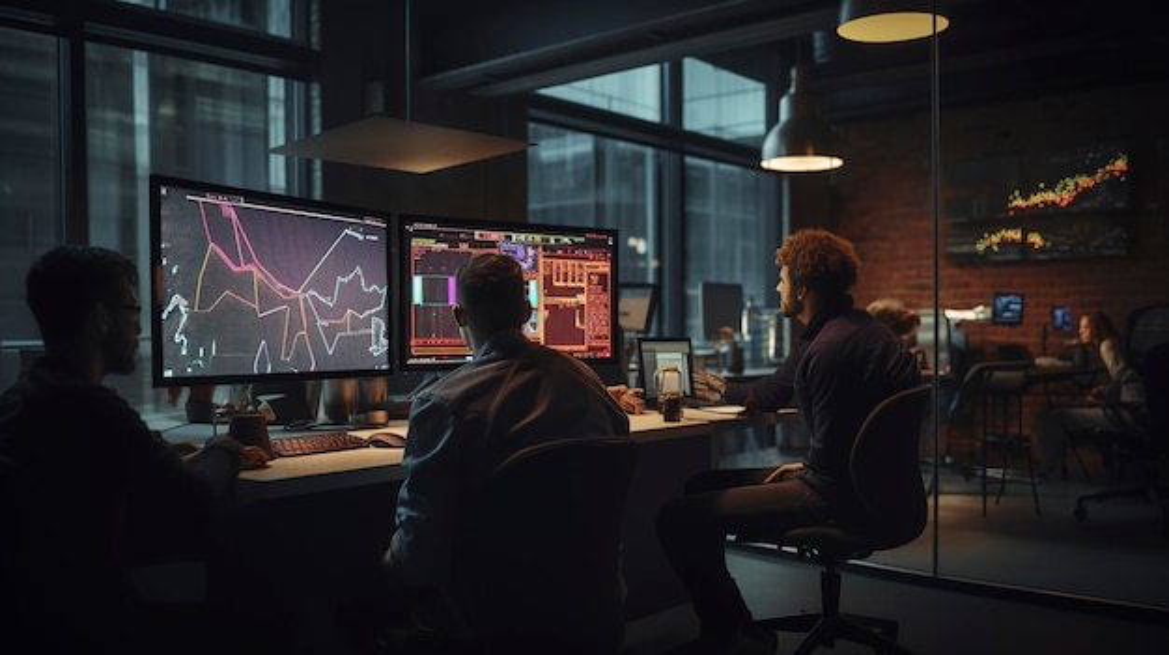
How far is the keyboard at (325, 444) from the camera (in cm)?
204.3
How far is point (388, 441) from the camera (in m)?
2.135
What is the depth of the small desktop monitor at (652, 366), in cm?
302.7
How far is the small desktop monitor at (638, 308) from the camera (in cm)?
447.3
